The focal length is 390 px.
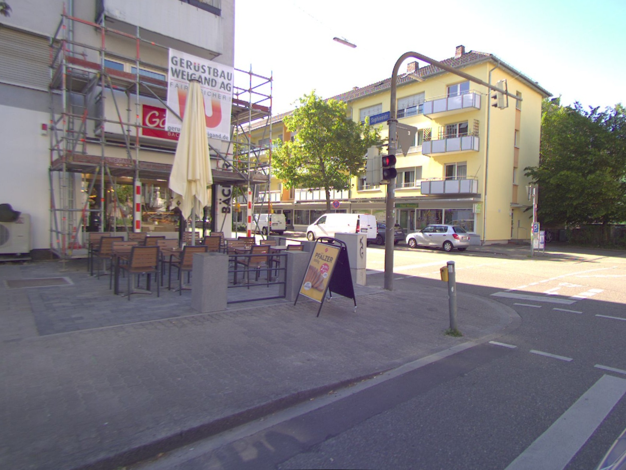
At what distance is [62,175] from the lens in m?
10.7

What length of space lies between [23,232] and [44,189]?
1.31 m

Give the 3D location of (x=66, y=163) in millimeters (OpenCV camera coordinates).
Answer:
(-5623, -1576, 9156)

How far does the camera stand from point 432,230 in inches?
895

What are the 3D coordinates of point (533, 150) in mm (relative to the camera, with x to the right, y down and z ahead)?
(17603, -6476, 30138)

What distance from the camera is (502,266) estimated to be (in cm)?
1330

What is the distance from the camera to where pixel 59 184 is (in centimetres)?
1059

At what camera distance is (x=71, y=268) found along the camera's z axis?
29.2ft

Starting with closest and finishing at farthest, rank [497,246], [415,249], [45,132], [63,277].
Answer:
[63,277] < [45,132] < [415,249] < [497,246]

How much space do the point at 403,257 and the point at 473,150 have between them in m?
13.9

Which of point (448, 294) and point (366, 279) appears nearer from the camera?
point (448, 294)

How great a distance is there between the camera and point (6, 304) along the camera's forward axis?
226 inches

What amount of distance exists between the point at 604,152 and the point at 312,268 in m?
25.7

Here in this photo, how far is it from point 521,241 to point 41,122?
28411mm

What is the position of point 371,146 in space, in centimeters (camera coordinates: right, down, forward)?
(137, -198, 896)

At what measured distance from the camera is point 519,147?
94.0 feet

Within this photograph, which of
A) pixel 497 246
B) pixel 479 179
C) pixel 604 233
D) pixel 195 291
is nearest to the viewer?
pixel 195 291

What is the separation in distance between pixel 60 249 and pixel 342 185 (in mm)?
21978

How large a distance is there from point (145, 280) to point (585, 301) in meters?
8.76

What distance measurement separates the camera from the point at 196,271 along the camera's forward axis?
19.5ft

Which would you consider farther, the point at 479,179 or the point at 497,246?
the point at 479,179

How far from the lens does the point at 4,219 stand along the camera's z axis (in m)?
9.42

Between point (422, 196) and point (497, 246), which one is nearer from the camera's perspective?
point (497, 246)
